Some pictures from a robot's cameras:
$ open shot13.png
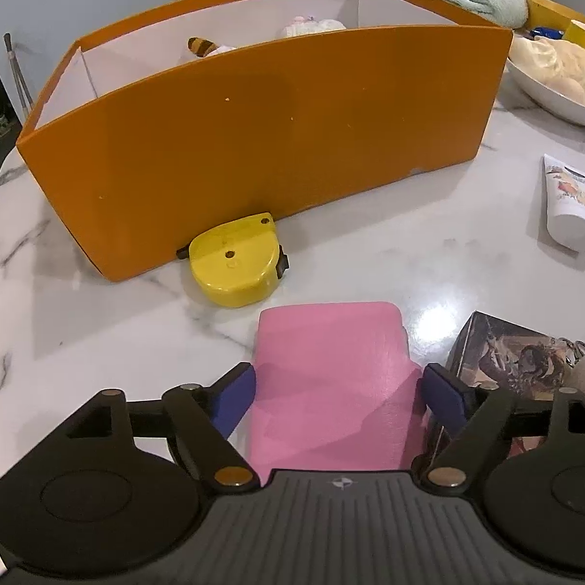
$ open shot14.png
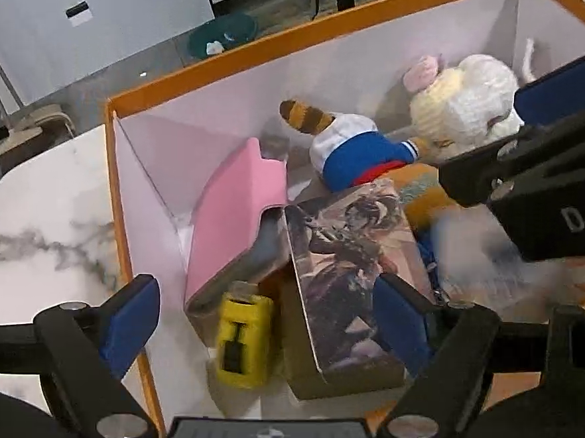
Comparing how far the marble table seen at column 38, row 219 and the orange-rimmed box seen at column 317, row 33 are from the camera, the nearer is the orange-rimmed box.
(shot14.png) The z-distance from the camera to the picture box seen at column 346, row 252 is 225 mm.
